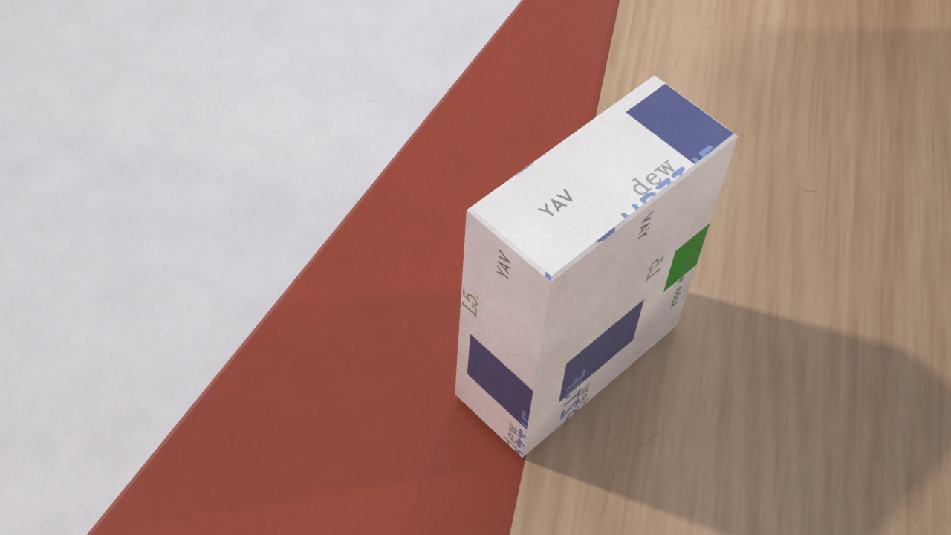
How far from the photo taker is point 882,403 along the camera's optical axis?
35.7 centimetres

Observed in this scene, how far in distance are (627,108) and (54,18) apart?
1.281 m

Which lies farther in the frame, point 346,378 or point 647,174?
point 346,378

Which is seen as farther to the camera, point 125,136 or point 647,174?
point 125,136

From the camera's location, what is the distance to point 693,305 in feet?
1.227

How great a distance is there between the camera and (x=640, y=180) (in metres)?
0.291

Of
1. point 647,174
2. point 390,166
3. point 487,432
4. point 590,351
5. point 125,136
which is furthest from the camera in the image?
point 125,136

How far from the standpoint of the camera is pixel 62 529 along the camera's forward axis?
42.71 inches

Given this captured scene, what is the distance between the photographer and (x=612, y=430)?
34.8cm

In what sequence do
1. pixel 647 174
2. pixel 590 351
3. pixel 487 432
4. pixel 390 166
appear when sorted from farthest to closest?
pixel 390 166, pixel 487 432, pixel 590 351, pixel 647 174

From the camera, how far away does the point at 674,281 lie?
1.112 ft

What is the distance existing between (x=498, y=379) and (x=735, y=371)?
7.8 cm

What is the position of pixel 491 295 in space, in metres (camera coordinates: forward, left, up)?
(0.299, -0.004, -0.007)

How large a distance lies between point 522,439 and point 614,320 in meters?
0.041

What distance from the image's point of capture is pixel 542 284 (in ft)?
0.909

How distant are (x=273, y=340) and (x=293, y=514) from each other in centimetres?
5.5

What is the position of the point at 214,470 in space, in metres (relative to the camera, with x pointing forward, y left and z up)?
(0.337, 0.070, -0.055)

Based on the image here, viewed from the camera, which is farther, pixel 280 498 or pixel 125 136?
pixel 125 136

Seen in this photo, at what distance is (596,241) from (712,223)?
122mm

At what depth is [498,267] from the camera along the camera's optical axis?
0.945ft

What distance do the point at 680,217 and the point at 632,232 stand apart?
23 millimetres

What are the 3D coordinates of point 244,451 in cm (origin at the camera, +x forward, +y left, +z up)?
(34.1, 6.3, -5.0)

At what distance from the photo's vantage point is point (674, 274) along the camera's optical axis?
1.101 ft
